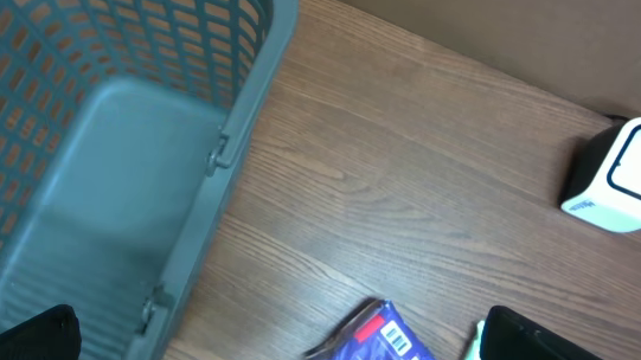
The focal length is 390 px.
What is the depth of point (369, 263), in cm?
50.4
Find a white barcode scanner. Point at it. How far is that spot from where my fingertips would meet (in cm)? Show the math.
Where the fingertips would meet: pixel (270, 328), depth: about 9.5 cm
White barcode scanner: pixel (608, 194), depth: about 46.6 cm
Ahead = object depth - fingertip depth = 46.6 - 9.5 = 37.1 cm
Right of the fingertips: about 40.9 cm
Down from the fingertips: about -3.1 cm
Distance = sqrt(ahead^2 + right^2 + down^2) = sqrt(37.1^2 + 40.9^2 + (-3.1)^2) = 55.3 cm
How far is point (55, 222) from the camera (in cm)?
49.4
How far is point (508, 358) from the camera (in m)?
0.076
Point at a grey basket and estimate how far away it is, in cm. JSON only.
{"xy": [81, 84], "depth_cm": 50.0}
